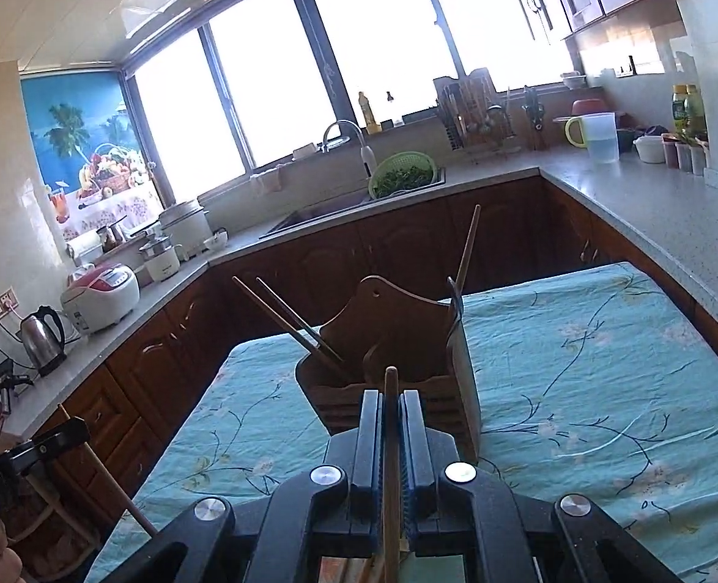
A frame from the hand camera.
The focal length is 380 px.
(1) Estimate, in the real 3D scene, the distance from point (x=444, y=216) to point (x=575, y=49).
a. 130 centimetres b. 64 centimetres
Solution: a
(2) Compared to point (x=643, y=494), how much farther from the lens is point (x=444, y=216)?
a. 175 centimetres b. 110 centimetres
Solution: b
(3) How far is point (x=156, y=525) away from point (x=652, y=69)?
a. 179 centimetres b. 57 centimetres c. 101 centimetres
Solution: a
